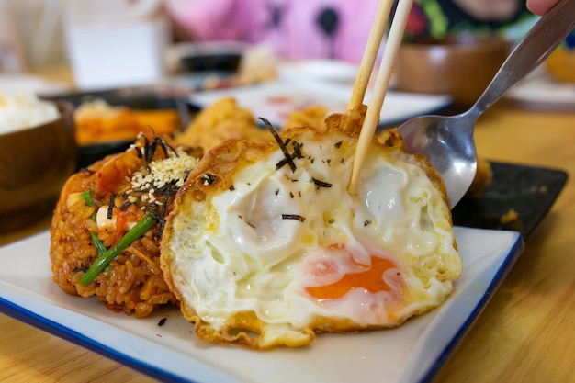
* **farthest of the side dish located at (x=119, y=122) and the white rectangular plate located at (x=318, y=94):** The white rectangular plate
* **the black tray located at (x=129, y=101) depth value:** 67.4 centimeters
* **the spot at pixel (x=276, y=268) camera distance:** 36.7 centimeters
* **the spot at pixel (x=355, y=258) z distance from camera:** 36.9 centimeters
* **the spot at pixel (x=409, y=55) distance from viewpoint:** 63.9 centimeters
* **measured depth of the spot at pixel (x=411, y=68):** 65.4 centimeters
